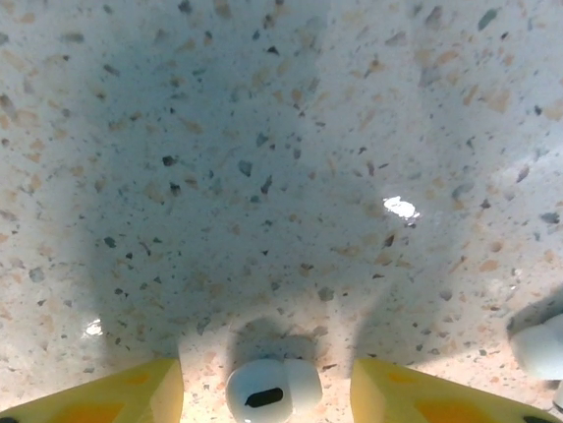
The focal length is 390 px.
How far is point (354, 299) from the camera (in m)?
0.086
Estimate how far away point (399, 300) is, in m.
0.087
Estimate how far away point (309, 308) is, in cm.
8.7
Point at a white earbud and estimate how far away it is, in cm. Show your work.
Position in the image: (269, 389)
Opposite edges: (232, 373), (292, 413)
Apparent size = √((292 − 232)² + (413 − 373)²) = 72 px
Physical size ≈ 1.6 cm
Depth = focal length × physical size ÷ apparent size = 390 × 1.6 ÷ 72 = 8.7 cm
